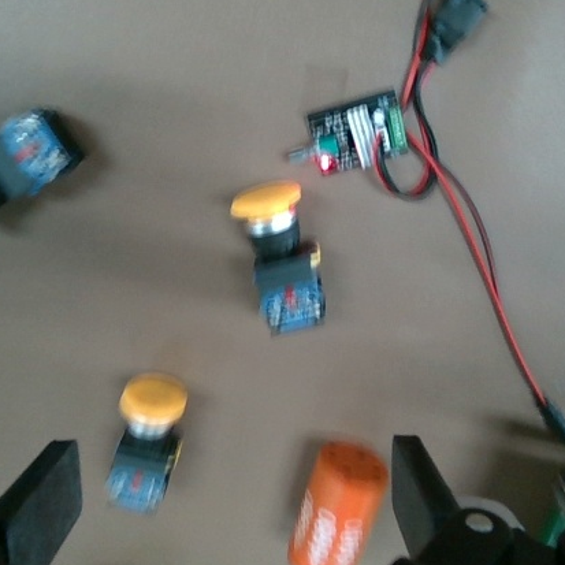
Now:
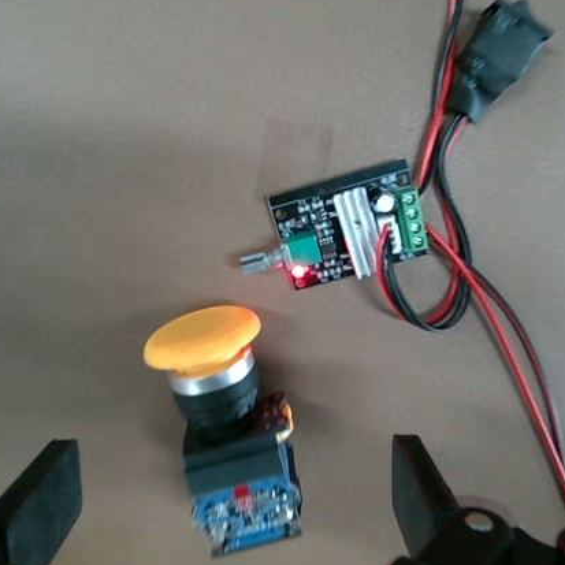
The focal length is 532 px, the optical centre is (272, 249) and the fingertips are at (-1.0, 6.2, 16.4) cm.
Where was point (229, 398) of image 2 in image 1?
[281, 238]
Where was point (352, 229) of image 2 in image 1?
[359, 135]
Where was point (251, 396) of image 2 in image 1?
[294, 238]
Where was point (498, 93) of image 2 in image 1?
[454, 45]
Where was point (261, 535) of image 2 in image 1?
[300, 323]
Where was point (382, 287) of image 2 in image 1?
[378, 174]
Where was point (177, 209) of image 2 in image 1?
[248, 123]
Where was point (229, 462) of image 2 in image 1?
[282, 271]
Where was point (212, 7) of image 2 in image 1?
out of view
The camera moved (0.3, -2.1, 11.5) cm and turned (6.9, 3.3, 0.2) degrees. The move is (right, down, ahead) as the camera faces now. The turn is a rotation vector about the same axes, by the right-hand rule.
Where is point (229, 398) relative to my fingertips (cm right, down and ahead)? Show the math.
In image 1: (281, 238)
Lens distortion: small
Corrected for the turn = (281, 238) rotated by (-6.9, -3.3, -0.2) degrees = (250, 302)
Parallax in y = 302 − 398 = -96 px
Pixels from centre = 302 − 249 = 53 px
Depth = (focal length × move down − pixels from centre × move ahead) / parallax = (532 × (-2.1) − 53 × 11.5) / (-96) = (-1117.2 − 609.5) / (-96) = -1726.7 / (-96) = 18.0 cm
Right of the camera = (x − centre x) × depth / focal length = (229 − 272) × 18.0 / 532 = -1.5 cm
Down from the camera = (y − centre y) × depth / focal length = (398 − 249) × 18.0 / 532 = 5.0 cm
From the fingertips = (right, down, depth) − fingertips = (-1.5, 5.0, 18.0) − (-1.0, 6.2, 16.4) = (-0.5, -1.2, 1.6) cm
Between the fingers? no
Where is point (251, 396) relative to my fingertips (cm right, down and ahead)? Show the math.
In image 1: (294, 238)
Lens distortion: small
Corrected for the turn = (294, 238) rotated by (-6.9, -3.3, -0.2) degrees = (263, 302)
Parallax in y = 302 − 396 = -94 px
Pixels from centre = 302 − 249 = 53 px
Depth = (focal length × move down − pixels from centre × move ahead) / parallax = (532 × (-2.1) − 53 × 11.5) / (-94) = (-1117.2 − 609.5) / (-94) = -1726.7 / (-94) = 18.4 cm
Right of the camera = (x − centre x) × depth / focal length = (251 − 272) × 18.4 / 532 = -0.7 cm
Down from the camera = (y − centre y) × depth / focal length = (396 − 249) × 18.4 / 532 = 5.1 cm
From the fingertips = (right, down, depth) − fingertips = (-0.7, 5.1, 18.4) − (-1.0, 6.2, 16.4) = (0.3, -1.1, 2.0) cm
Between the fingers? no
